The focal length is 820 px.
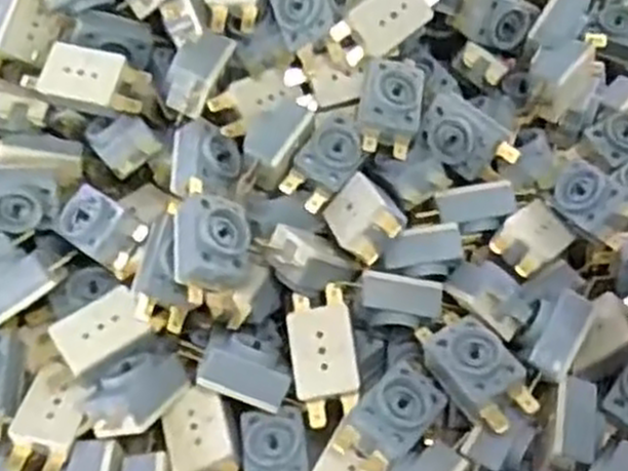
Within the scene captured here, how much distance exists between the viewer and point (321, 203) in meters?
0.39

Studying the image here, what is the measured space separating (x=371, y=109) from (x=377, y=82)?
0.01 metres

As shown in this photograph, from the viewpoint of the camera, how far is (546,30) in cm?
41.9

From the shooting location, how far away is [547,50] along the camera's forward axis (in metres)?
0.41

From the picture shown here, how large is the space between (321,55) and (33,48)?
14.4 cm

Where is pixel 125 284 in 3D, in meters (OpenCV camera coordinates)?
(-0.084, 0.022, 0.375)

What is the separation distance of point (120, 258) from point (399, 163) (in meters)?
0.14

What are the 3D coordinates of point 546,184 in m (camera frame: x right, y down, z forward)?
(0.112, -0.025, 0.390)

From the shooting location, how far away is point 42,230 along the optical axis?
0.40 meters

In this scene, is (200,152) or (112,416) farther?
(200,152)

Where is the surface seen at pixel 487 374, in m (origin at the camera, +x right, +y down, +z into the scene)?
(0.070, 0.056, 0.328)

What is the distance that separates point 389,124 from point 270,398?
136 millimetres

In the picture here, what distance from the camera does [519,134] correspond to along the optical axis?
15.94 inches

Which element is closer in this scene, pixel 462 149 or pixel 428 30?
pixel 462 149

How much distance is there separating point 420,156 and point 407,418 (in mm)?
126

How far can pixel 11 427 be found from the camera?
0.35 metres

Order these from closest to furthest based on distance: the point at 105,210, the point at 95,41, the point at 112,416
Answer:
the point at 112,416 < the point at 105,210 < the point at 95,41

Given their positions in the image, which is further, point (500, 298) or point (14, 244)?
point (14, 244)

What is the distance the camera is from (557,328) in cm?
34.0

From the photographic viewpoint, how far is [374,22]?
0.39m

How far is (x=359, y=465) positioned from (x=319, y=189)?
0.424 feet

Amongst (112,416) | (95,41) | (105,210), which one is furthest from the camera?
(95,41)

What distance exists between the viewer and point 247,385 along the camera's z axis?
0.35 metres
